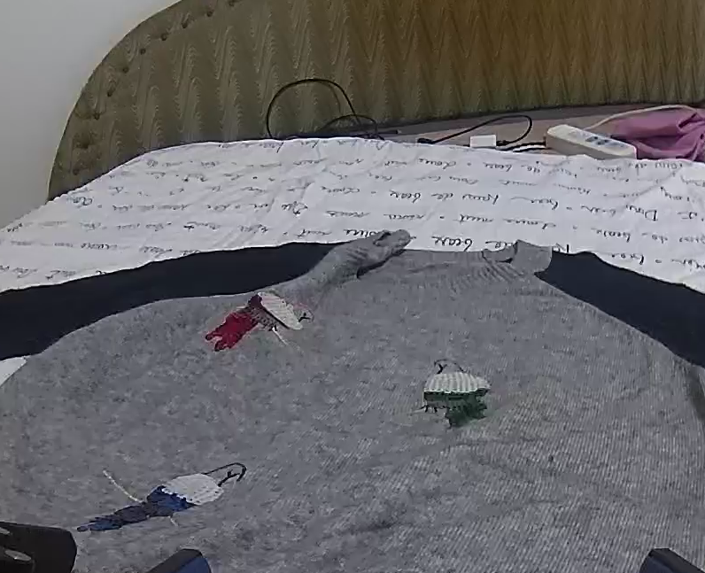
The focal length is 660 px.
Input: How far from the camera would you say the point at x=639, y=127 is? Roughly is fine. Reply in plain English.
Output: The picture puts the point at x=639, y=127 at a depth of 109 centimeters.
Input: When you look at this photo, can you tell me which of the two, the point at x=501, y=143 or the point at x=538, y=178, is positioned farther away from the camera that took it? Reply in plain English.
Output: Out of the point at x=501, y=143 and the point at x=538, y=178, the one further from the camera is the point at x=501, y=143.
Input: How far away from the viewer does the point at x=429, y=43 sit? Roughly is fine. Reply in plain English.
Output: Looking through the camera, the point at x=429, y=43 is about 133 centimeters away.
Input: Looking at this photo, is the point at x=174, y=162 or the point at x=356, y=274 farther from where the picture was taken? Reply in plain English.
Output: Of the point at x=174, y=162 and the point at x=356, y=274, the one farther from the camera is the point at x=174, y=162.
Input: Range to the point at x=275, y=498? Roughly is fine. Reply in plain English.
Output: The range from the camera to the point at x=275, y=498 is 27 centimeters.
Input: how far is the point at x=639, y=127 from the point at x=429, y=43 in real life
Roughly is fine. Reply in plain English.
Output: In the real scene, the point at x=429, y=43 and the point at x=639, y=127 are separated by 48 centimeters, point to point.
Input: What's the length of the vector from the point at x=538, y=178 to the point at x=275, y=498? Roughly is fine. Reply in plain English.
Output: In the real scene, the point at x=538, y=178 and the point at x=275, y=498 are separated by 57 centimeters, point to point.
